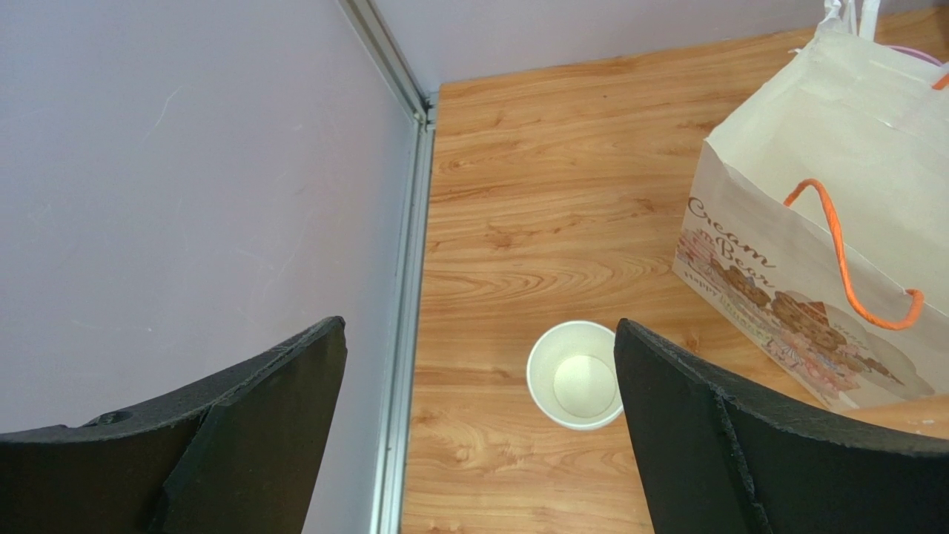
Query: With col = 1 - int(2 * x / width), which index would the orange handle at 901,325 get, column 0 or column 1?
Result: column 0
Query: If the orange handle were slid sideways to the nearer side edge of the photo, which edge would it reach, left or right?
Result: right
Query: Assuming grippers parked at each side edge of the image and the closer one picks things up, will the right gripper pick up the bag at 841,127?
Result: yes
